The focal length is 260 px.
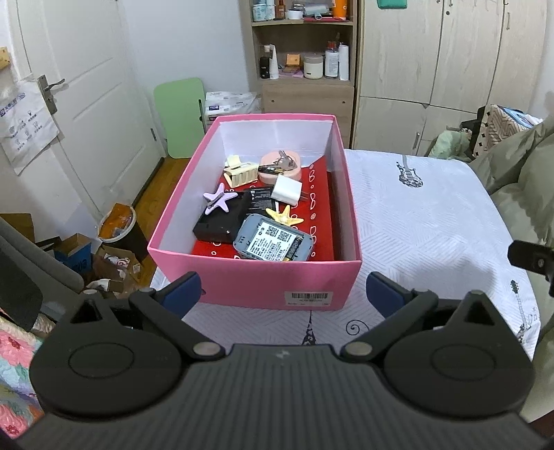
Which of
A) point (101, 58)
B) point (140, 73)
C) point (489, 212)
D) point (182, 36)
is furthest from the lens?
point (140, 73)

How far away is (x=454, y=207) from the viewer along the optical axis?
1.284 ft

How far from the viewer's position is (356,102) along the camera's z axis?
1137 mm

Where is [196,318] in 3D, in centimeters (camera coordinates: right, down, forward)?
(-10.1, 12.8, 28.5)

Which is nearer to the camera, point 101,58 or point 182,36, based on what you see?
point 101,58

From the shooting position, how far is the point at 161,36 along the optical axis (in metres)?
1.192

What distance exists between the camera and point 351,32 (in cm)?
92.7

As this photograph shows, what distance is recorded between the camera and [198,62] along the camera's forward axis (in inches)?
53.10

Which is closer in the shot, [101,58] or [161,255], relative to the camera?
[161,255]

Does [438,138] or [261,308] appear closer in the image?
[261,308]

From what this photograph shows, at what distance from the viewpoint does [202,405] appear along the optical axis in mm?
40

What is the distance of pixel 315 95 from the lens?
1.152m

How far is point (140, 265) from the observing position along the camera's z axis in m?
1.112

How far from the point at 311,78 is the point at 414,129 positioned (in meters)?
0.600

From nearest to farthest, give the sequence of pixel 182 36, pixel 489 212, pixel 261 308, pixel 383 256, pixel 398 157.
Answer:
pixel 261 308 → pixel 383 256 → pixel 489 212 → pixel 398 157 → pixel 182 36

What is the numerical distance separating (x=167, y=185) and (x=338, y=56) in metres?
1.289

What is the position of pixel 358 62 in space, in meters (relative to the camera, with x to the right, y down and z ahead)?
(0.357, -0.686, 0.993)

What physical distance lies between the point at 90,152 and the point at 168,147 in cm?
74.4

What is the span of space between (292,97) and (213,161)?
926 mm

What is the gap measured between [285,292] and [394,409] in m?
0.216

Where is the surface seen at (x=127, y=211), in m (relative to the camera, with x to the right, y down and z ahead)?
(-0.698, -0.009, 1.041)

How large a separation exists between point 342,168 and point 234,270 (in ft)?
0.600

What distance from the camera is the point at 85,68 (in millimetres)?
879
